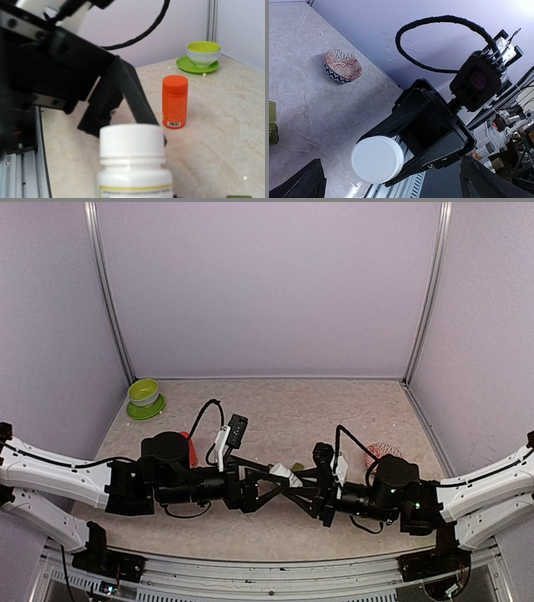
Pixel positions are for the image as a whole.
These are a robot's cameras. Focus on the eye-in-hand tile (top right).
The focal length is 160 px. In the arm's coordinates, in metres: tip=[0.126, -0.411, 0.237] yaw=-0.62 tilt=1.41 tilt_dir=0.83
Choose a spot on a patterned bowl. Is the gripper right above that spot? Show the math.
Patterned bowl: at (343, 66)
Spot straight below the gripper: (392, 168)
Error right in the picture: about -0.032 m
Error up in the picture: about 0.387 m
Picture right, in the arm's axes = (cos(yaw), sin(yaw)) = (cos(-0.62), sin(-0.62)) = (0.814, -0.581)
Picture up, in the arm's axes = (-sin(yaw), cos(yaw)) = (0.581, 0.814)
Move = error right * picture right + error up * picture up = -0.032 * (0.814, -0.581) + 0.387 * (0.581, 0.814) = (0.199, 0.334) m
New position = tip + move = (0.126, -0.411) + (0.199, 0.334) = (0.325, -0.077) m
Distance to move = sqrt(0.199^2 + 0.334^2) = 0.389 m
Lined up (within 0.02 m)? 0.389 >= 0.02, so no
